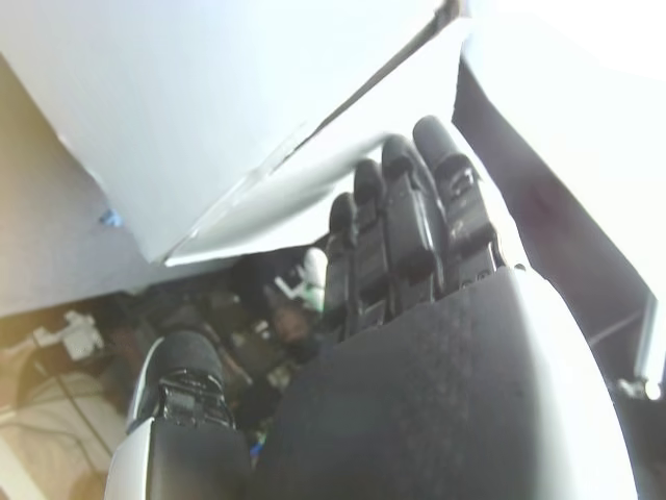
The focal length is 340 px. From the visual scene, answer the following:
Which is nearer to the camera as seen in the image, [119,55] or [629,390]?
[119,55]

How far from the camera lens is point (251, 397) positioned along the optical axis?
236.9cm

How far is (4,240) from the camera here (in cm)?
29.4

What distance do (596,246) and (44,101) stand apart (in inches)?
20.67

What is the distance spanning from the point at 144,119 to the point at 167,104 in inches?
0.44

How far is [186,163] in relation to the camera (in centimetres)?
11.6

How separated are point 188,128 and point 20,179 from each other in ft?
0.81

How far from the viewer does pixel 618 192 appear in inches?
15.45

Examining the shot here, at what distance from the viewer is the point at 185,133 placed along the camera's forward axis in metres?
0.12

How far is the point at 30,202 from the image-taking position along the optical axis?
0.920ft

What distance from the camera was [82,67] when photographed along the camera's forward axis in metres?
0.12

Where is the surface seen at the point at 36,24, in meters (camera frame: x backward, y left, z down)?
(-0.128, 0.124, -0.094)

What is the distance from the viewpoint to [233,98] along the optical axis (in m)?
0.11

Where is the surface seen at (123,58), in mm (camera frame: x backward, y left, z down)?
(-119, 82, -73)

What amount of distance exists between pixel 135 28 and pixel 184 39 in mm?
22

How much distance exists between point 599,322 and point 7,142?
1.999 feet

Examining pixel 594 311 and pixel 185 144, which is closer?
pixel 185 144

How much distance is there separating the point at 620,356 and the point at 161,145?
518mm

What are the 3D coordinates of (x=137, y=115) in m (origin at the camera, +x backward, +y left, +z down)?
(-0.120, 0.077, -0.053)

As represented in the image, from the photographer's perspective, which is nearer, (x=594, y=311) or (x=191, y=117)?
(x=191, y=117)

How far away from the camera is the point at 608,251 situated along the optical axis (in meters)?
0.42
